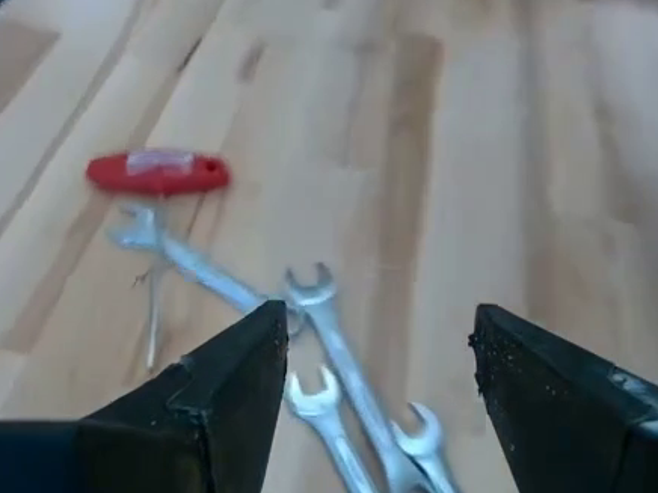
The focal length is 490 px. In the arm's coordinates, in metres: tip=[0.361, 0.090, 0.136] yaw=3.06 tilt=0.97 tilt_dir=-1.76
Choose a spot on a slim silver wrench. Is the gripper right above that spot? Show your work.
Slim silver wrench: pixel (314, 299)
Where the gripper would land: (308, 454)
Error right in the image ≈ 0.000 m
Error up in the image ≈ 0.076 m
Image right, in the arm's axes = (cos(yaw), sin(yaw)) = (cos(3.06), sin(3.06)) = (-0.997, 0.082)
Image up, in the arm's axes = (-sin(yaw), cos(yaw)) = (-0.082, -0.997)
Move = error right · image right + error up · image up = 0.000 · (-0.997, 0.082) + 0.076 · (-0.082, -0.997) = (-0.006, -0.076) m
Goal = tip + move = (0.361, 0.090) + (-0.006, -0.076) = (0.355, 0.014) m
Length of the move = √((-0.006)² + (-0.076)²) = 0.076 m
Lined up (within 0.02 m)? 0.076 ≥ 0.02, so no
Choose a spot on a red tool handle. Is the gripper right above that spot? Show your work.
Red tool handle: pixel (156, 172)
Where the gripper would land: (308, 454)
Error right in the image ≈ -0.093 m
Error up in the image ≈ 0.141 m
Image right, in the arm's axes = (cos(yaw), sin(yaw)) = (cos(3.06), sin(3.06)) = (-0.997, 0.082)
Image up, in the arm's axes = (-sin(yaw), cos(yaw)) = (-0.082, -0.997)
Move = error right · image right + error up · image up = -0.093 · (-0.997, 0.082) + 0.141 · (-0.082, -0.997) = (0.081, -0.148) m
Goal = tip + move = (0.361, 0.090) + (0.081, -0.148) = (0.442, -0.058) m
Length of the move = √(0.081² + (-0.148)²) = 0.169 m
Lined up (within 0.02 m)? 0.169 ≥ 0.02, so no
